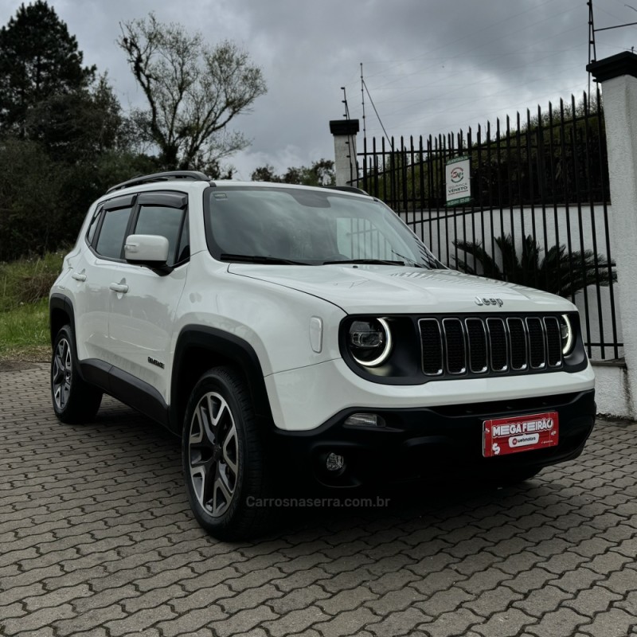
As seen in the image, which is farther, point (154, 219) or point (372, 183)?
point (372, 183)

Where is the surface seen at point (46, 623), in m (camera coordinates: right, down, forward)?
(-1.06, 1.18, 2.69)

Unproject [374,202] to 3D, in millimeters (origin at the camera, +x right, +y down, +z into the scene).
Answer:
(401, -828, 4945)

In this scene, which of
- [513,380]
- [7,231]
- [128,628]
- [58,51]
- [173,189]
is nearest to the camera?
[128,628]

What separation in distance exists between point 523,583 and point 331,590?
842mm

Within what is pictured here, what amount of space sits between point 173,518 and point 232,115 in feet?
120

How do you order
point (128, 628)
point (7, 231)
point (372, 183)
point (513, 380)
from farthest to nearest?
point (7, 231)
point (372, 183)
point (513, 380)
point (128, 628)

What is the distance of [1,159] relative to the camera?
108ft

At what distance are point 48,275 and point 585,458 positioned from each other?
51.5 ft

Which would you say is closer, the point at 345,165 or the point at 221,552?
the point at 221,552

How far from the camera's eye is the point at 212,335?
3430 mm

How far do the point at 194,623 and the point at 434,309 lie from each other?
162 centimetres

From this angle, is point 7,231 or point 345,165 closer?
point 345,165

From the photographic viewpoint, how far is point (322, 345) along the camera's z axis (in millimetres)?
2932

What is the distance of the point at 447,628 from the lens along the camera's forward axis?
2.65 metres

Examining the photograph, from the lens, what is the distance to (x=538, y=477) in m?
4.62

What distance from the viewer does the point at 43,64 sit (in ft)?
151

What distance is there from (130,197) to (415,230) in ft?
14.7

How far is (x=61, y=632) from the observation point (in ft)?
8.58

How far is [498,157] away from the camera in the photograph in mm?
7152

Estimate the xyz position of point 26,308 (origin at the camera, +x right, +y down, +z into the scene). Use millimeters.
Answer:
(-6830, -233, 16203)

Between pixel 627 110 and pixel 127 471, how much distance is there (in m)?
5.22

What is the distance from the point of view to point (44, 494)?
4297mm
